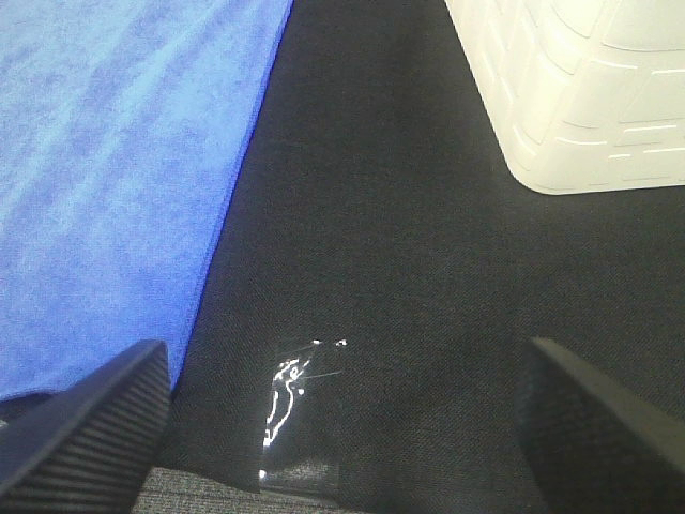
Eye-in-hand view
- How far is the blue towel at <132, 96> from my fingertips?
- 17.5 inches.
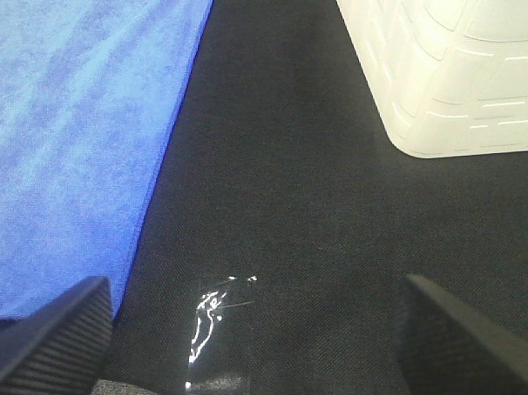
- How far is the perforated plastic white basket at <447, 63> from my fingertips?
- 11.4 inches.
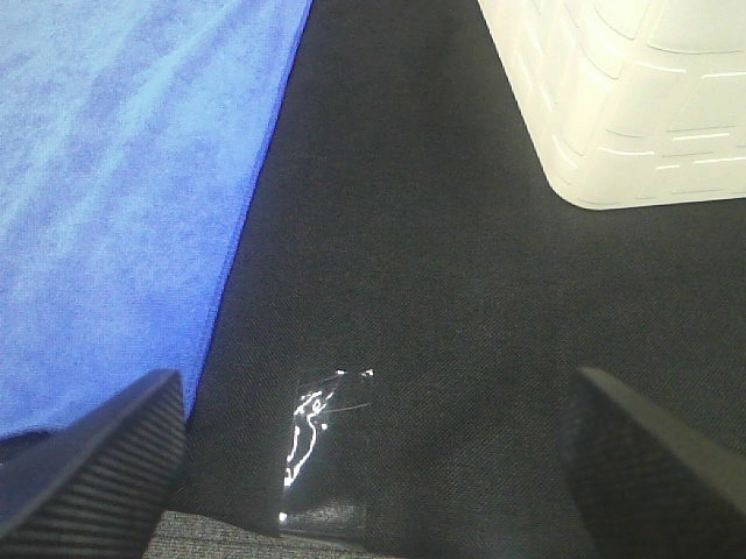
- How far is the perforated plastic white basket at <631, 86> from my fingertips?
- 11.4 inches.
